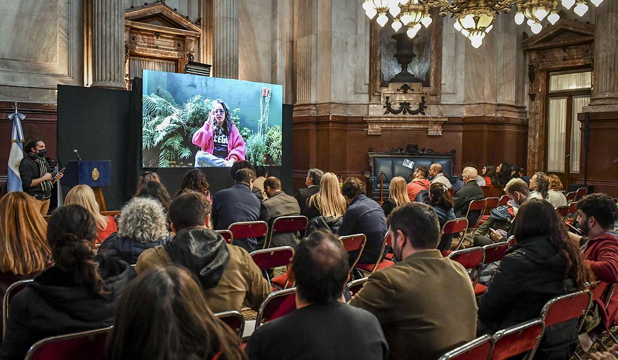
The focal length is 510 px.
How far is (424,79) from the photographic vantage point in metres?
12.4

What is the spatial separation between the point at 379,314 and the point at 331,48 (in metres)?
10.7

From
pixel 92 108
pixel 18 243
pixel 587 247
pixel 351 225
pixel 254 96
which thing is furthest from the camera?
pixel 254 96

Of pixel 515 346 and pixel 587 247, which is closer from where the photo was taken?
pixel 515 346

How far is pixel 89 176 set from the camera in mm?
7625

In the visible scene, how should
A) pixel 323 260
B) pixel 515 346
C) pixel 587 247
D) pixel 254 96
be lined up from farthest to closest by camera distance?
1. pixel 254 96
2. pixel 587 247
3. pixel 515 346
4. pixel 323 260

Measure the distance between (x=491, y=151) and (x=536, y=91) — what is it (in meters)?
1.93

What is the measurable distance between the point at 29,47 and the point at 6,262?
734 cm

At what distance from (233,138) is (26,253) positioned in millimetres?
7350

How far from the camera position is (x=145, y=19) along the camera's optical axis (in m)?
10.8

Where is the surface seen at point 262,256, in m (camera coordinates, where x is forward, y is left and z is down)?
(3.40, 0.31, 0.51)

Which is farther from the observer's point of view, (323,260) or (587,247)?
(587,247)

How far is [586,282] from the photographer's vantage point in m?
2.75

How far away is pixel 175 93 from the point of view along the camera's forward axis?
8.98 metres

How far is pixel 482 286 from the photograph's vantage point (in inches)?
150

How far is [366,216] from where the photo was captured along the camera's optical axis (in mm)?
4359

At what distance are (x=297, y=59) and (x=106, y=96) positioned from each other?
5257mm

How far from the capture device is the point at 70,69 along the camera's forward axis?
919cm

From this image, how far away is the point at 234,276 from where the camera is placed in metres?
2.51

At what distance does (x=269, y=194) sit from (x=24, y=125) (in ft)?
16.9

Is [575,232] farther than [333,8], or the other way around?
[333,8]

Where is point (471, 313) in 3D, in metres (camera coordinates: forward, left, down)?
(2.16, -0.69, 0.57)

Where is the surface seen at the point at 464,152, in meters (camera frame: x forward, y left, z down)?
(12.09, -3.67, -0.65)
